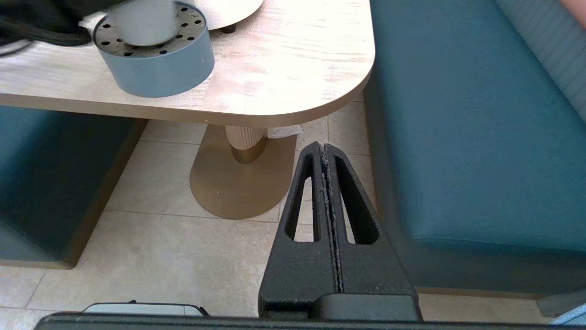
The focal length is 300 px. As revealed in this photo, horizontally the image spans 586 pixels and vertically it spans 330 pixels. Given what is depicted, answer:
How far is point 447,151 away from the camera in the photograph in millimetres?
674

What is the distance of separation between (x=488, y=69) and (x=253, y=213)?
862 mm

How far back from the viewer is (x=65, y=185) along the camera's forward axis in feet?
2.67

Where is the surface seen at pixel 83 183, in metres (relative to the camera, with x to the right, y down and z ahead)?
(-0.642, 0.053, 0.888)

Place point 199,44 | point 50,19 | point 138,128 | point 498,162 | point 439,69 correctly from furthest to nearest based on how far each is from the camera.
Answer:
point 138,128
point 439,69
point 498,162
point 199,44
point 50,19

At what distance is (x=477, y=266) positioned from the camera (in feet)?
2.15

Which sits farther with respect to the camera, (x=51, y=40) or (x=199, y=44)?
(x=199, y=44)

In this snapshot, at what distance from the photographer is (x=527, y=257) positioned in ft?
1.97

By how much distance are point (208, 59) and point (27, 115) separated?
67.8 cm

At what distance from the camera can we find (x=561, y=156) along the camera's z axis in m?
0.68

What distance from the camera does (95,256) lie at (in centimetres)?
93.6

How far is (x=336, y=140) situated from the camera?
1276 mm

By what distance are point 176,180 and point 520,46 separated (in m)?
1.26

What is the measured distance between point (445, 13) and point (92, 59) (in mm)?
1129

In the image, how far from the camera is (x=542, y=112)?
75.7 cm

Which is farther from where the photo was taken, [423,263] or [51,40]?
[423,263]

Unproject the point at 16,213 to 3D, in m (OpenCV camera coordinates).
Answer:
(-0.640, 0.109, 0.672)

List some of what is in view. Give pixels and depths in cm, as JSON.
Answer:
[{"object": "tray", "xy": [156, 64], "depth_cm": 29.6}]
